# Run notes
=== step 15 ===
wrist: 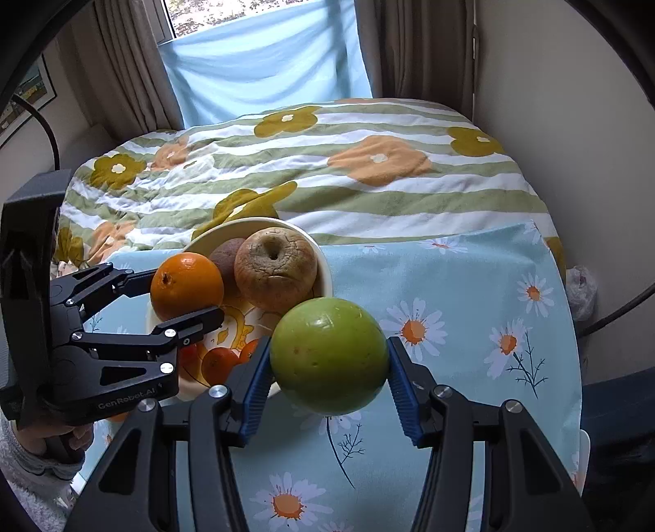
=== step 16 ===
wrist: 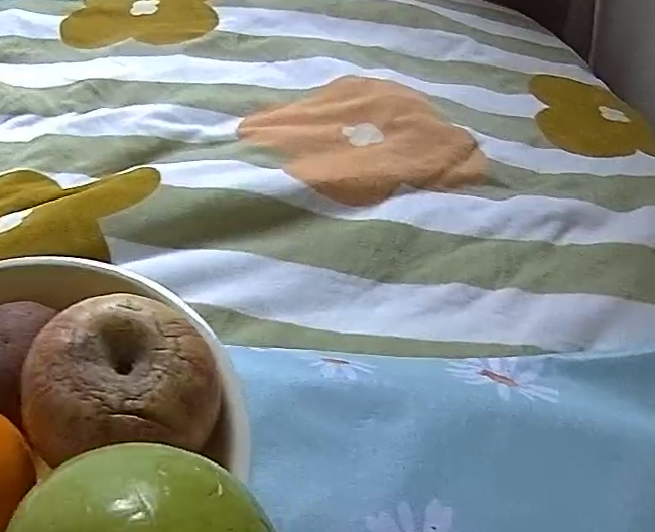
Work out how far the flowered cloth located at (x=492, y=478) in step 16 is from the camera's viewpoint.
The scene depth at the flowered cloth located at (x=492, y=478) in step 16 is 0.251m.

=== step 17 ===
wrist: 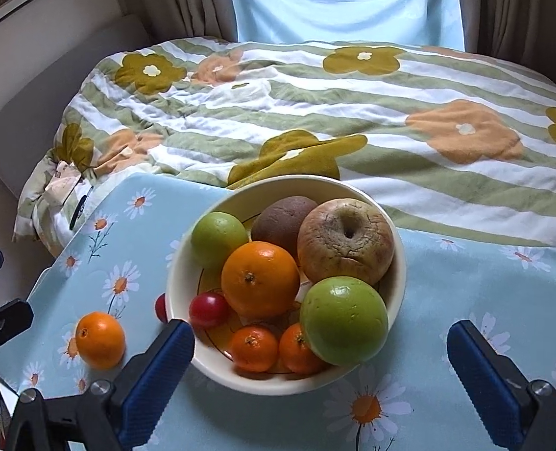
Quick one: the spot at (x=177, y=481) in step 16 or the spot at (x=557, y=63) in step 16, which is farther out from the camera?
Of the spot at (x=557, y=63) in step 16 and the spot at (x=177, y=481) in step 16, the one farther from the camera is the spot at (x=557, y=63) in step 16.

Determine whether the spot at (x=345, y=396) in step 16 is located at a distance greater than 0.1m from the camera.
Yes.

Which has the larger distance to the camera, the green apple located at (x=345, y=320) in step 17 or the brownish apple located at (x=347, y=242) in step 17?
Checking the green apple located at (x=345, y=320) in step 17 against the brownish apple located at (x=347, y=242) in step 17, the farther from the camera turns out to be the brownish apple.

